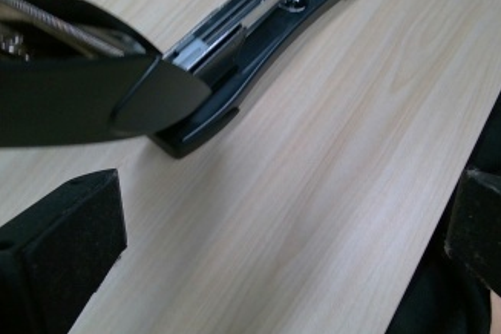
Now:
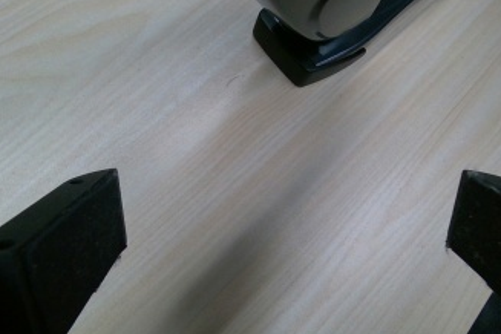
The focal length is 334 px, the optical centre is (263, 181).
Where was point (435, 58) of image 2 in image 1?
[312, 96]
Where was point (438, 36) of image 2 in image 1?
[313, 73]
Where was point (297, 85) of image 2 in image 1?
[177, 157]
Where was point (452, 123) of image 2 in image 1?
[335, 155]
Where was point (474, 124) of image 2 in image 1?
[358, 151]
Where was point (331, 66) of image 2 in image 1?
[201, 135]
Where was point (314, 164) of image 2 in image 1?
[201, 228]
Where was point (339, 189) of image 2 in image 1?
[227, 246]
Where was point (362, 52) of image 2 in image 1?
[235, 111]
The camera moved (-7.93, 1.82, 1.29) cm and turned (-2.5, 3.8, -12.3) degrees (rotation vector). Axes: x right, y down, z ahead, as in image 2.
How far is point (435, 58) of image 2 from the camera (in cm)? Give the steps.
Match in image 1: (312, 96)
Lens distortion: small
Corrected for the turn = (312, 96) rotated by (2.5, -3.8, 12.3) degrees = (309, 91)
Shift in x = 309 − 435 = -126 px
Pixels from centre = 309 − 263 = 46 px
Depth = (focal length × move right − pixels from centre × move ahead) / shift = (334 × (-7.93) − 46 × 1.29) / (-126) = (-2648.62 − 59.34) / (-126) = -2707.96 / (-126) = 21.5 cm
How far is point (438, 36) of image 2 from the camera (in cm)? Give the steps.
Match in image 1: (313, 73)
Lens distortion: small
Corrected for the turn = (313, 73) rotated by (2.5, -3.8, 12.3) degrees = (315, 69)
Shift in x = 315 − 438 = -123 px
Pixels from centre = 315 − 263 = 52 px
Depth = (focal length × move right − pixels from centre × move ahead) / shift = (334 × (-7.93) − 52 × 1.29) / (-123) = (-2648.62 − 67.08) / (-123) = -2715.7 / (-123) = 22.1 cm
